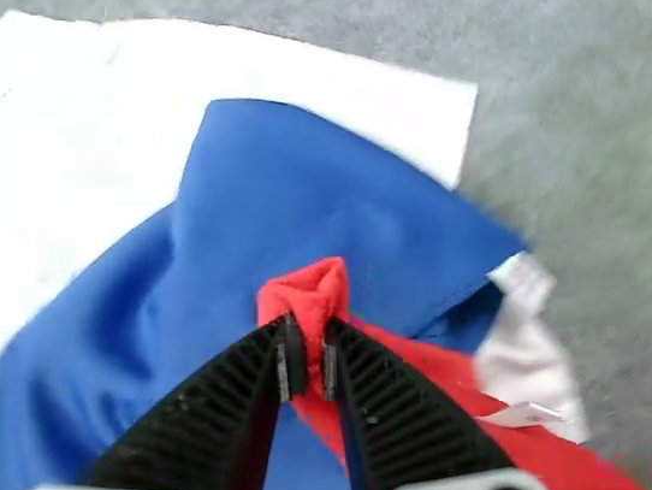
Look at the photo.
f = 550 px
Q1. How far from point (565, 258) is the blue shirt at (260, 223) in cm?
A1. roughly 11.7cm

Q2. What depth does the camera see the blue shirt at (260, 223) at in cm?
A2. roughly 18.2cm

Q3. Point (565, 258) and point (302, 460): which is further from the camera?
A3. point (565, 258)

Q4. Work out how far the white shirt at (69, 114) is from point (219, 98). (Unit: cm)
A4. roughly 5.6cm

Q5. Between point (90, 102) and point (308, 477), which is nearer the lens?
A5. point (308, 477)

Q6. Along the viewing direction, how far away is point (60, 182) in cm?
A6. roughly 20.4cm

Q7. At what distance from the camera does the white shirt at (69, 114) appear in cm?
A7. roughly 20.4cm

